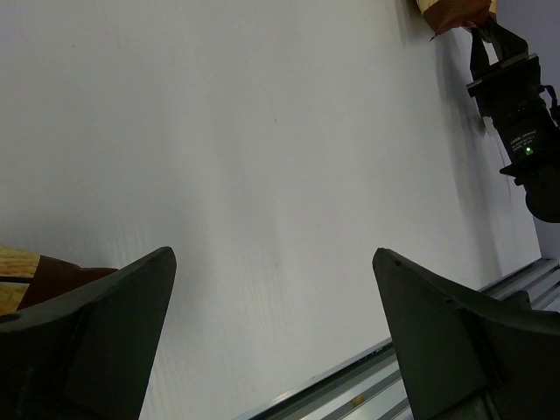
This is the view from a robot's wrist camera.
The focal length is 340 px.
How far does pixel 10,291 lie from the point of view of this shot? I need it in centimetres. It's 13.2 centimetres away.
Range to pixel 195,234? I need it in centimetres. It's about 22.9 centimetres away.
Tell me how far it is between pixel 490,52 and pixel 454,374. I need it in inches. 22.8 inches
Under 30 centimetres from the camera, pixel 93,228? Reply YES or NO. YES
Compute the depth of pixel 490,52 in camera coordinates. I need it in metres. Looks like 0.509 metres.
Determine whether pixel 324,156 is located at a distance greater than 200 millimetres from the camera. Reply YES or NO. YES
